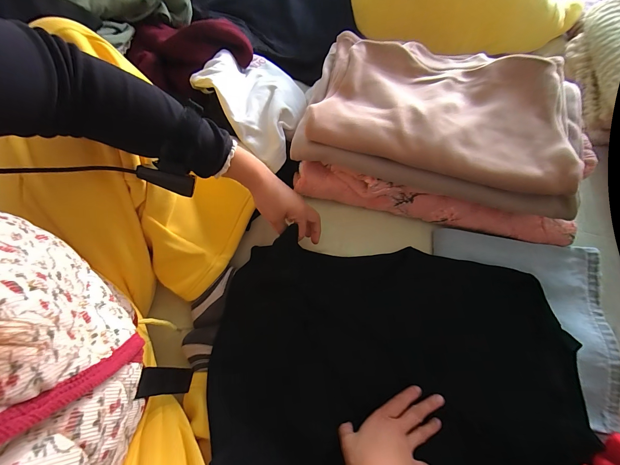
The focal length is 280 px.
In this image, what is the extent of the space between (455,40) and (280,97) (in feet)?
1.704

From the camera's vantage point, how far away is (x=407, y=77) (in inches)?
19.20

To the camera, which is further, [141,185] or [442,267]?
[442,267]

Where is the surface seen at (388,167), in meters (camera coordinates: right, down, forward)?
(0.121, -0.100, 0.436)

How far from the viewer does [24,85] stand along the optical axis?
238 mm

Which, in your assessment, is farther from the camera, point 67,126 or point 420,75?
point 420,75

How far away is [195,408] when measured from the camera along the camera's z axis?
40.9 centimetres

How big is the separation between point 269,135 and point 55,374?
440 mm

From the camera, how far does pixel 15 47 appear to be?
0.227 meters

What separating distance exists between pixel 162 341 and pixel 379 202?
1.489 feet

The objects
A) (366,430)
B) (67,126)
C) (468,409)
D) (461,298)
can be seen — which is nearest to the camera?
(67,126)

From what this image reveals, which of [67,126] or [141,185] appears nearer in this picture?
[67,126]

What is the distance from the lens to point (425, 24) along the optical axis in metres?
0.698

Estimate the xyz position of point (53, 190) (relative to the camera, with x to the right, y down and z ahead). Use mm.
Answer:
(-314, -51, 345)

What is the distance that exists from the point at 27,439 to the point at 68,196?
295 mm

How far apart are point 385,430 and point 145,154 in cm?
45.9

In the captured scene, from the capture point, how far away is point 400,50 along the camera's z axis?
0.490 meters

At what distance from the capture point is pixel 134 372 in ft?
0.753

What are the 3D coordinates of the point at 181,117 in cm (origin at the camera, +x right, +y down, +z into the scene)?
(-15.0, -13.4, 32.8)

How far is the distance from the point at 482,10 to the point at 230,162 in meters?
0.704

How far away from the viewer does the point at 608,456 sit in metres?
0.366

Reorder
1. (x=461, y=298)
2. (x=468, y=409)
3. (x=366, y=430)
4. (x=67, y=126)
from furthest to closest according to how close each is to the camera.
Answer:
(x=461, y=298) → (x=468, y=409) → (x=366, y=430) → (x=67, y=126)

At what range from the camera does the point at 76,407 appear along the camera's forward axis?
17.6cm
